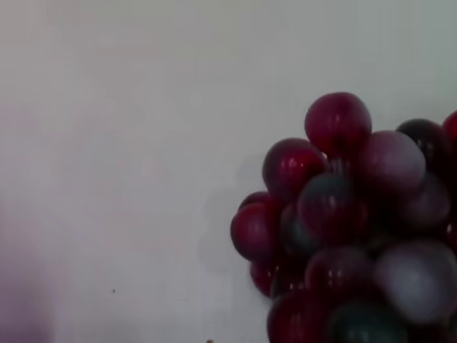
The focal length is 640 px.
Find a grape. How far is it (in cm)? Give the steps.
Location: (346, 133)
Endpoints: (318, 146), (359, 99)
Apparent size = sqrt((359 - 318)^2 + (146 - 99)^2) = 62 px
Real size ≈ 1.8 cm
Depth = focal length * real size / apparent size = 640 * 1.8 / 62 = 18.6 cm
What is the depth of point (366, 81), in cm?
25.3
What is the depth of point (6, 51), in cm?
30.3
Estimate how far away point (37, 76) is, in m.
0.29
